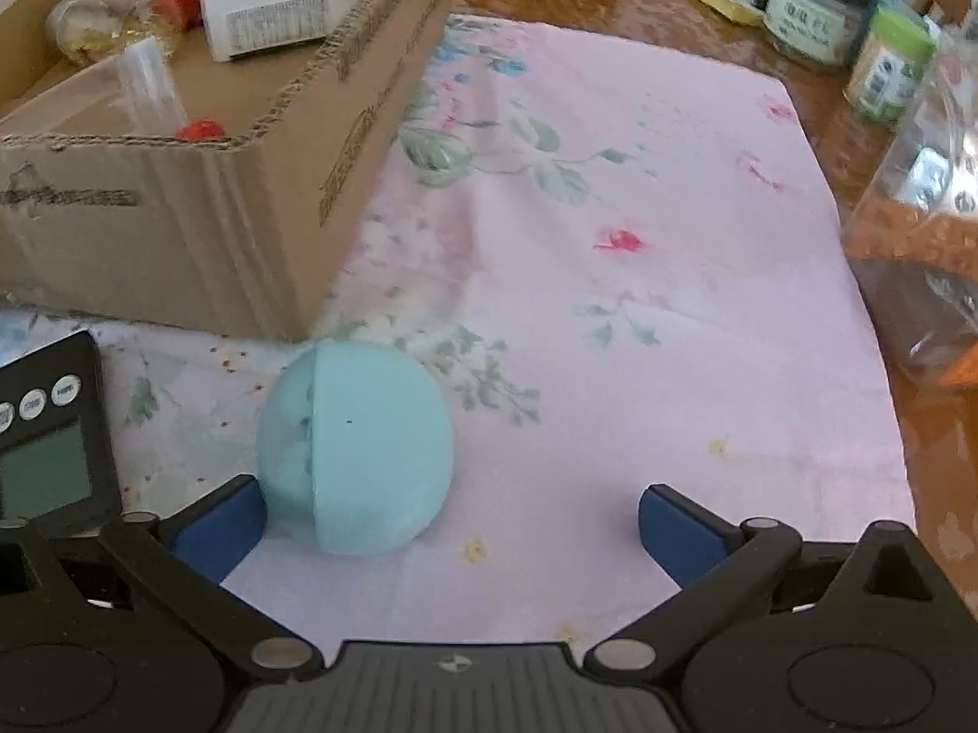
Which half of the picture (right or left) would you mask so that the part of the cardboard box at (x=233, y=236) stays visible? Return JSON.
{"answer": "right"}

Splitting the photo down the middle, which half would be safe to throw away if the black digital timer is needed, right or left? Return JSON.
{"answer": "right"}

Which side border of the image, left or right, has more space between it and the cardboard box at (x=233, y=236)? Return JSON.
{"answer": "right"}

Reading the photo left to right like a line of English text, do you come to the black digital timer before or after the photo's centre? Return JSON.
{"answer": "before"}

